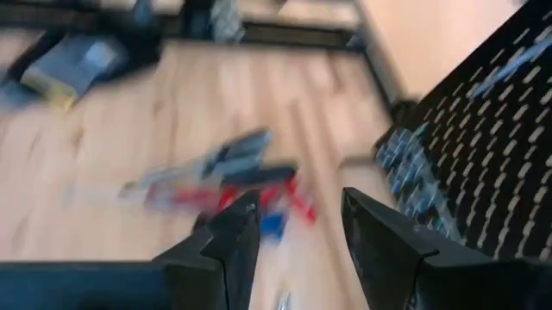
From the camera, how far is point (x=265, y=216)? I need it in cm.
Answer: 38
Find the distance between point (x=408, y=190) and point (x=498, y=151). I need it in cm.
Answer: 14
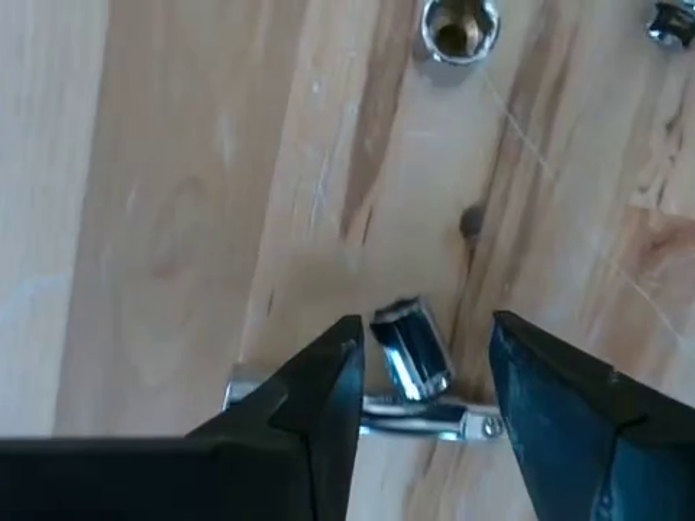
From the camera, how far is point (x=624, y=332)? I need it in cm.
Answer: 12
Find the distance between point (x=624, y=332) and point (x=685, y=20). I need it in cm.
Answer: 8
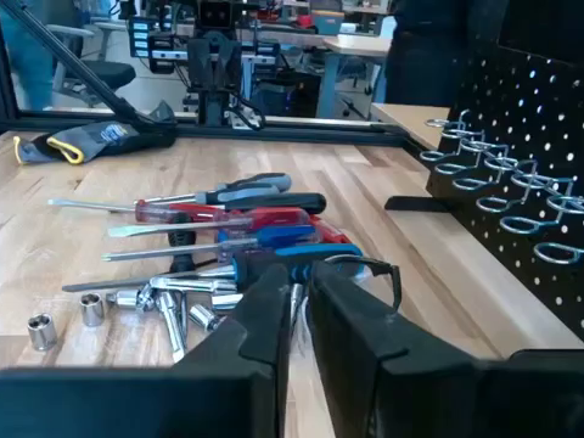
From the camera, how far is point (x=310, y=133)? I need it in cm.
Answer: 75
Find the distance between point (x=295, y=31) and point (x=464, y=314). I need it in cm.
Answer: 214
